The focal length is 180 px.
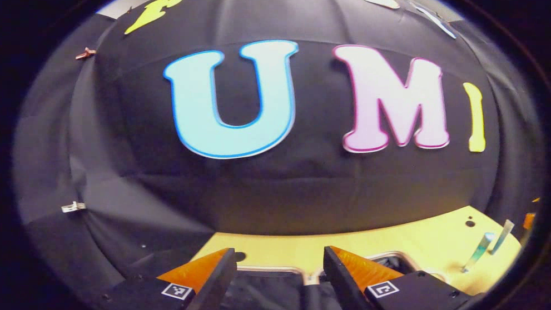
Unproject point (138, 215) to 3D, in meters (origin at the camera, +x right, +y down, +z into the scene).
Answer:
(-0.491, 0.232, 0.457)

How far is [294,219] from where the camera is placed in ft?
1.568

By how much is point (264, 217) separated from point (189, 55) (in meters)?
0.566

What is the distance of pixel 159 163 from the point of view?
0.456 meters

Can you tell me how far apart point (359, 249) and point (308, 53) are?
605mm

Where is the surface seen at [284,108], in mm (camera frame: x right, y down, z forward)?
(19, -119, 383)

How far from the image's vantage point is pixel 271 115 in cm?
38.7

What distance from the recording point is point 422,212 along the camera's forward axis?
0.417 metres

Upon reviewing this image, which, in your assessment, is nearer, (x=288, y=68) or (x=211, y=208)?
(x=288, y=68)

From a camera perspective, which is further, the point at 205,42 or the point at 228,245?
the point at 228,245

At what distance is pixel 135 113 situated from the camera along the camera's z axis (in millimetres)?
415

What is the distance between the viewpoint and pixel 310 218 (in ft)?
1.542

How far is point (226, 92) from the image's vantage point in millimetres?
388

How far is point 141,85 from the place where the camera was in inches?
15.55

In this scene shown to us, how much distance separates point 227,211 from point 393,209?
512 millimetres

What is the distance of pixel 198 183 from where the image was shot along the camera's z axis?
0.468 metres

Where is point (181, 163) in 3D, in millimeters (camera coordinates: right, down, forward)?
(-262, 21, 447)

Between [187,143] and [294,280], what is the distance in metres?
0.449

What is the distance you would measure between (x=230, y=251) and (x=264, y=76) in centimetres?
38.2

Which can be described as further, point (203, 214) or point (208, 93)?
point (203, 214)

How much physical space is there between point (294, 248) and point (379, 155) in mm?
381
